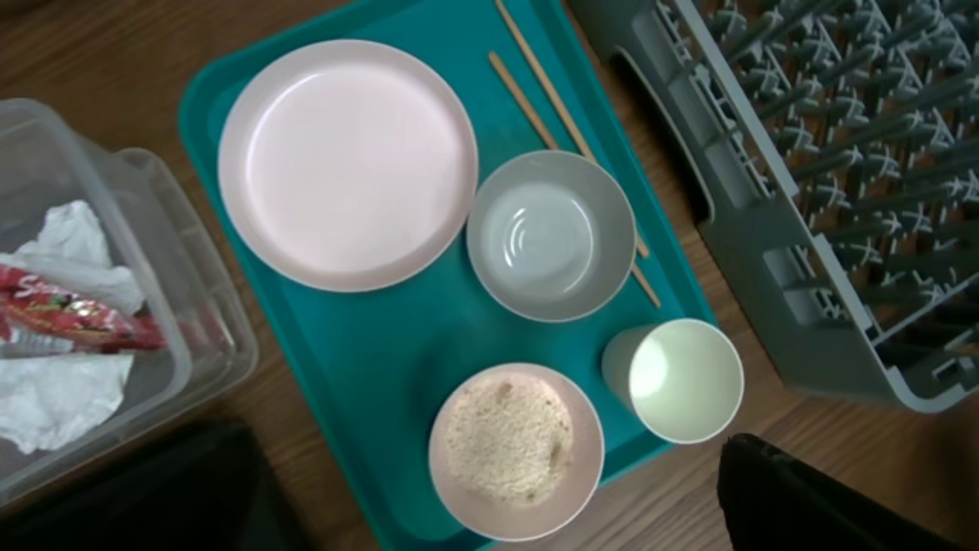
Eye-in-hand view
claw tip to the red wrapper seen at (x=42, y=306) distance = 0.349 m
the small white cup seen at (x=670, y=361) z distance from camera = 0.358 m
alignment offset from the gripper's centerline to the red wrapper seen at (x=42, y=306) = left by 0.279 m, down by 0.079 m
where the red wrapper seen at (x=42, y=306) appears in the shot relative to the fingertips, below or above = above
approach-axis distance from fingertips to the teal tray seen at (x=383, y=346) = 0.245 m
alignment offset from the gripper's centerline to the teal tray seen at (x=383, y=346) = left by 0.082 m, down by 0.142 m
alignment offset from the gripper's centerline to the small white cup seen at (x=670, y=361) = right by 0.130 m, down by 0.141 m
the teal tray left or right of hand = left
